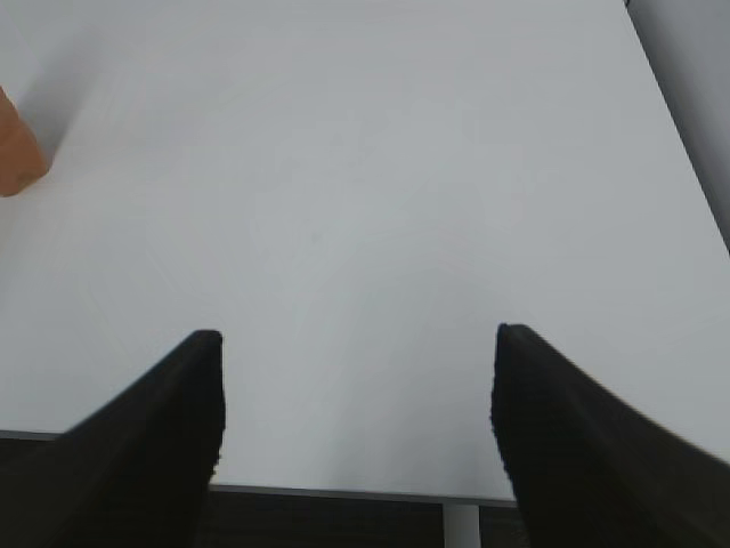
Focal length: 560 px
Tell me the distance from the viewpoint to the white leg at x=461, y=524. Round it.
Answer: 14 in
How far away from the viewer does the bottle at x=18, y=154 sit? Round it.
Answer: 16 in
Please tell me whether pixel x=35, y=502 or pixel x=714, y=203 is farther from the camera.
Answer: pixel x=714, y=203
